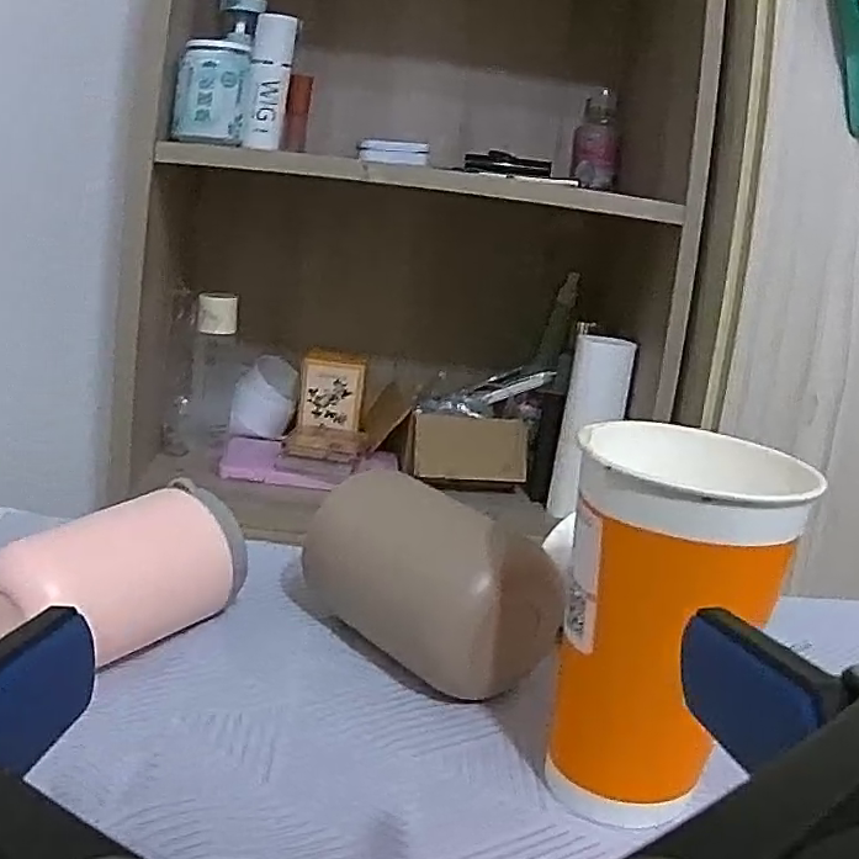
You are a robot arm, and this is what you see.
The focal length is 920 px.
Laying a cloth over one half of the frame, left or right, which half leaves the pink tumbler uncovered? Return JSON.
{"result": "right"}
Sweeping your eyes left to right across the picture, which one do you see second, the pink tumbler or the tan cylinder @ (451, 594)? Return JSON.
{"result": "the tan cylinder"}
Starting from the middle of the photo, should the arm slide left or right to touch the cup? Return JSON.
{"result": "right"}
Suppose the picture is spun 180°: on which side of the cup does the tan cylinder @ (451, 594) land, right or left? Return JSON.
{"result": "right"}
